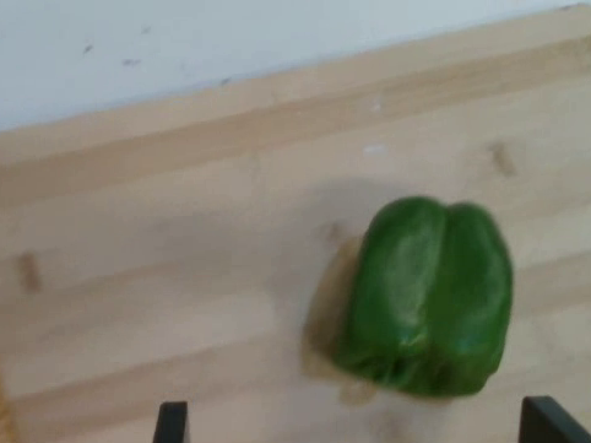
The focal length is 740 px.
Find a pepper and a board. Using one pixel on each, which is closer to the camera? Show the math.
Pepper: at (426, 300), depth ~ 29.8 cm
Board: at (162, 281), depth ~ 36.5 cm
Comparison: 29.8 < 36.5
Answer: pepper
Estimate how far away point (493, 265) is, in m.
0.302
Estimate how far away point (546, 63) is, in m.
0.414
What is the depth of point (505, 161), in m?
0.393
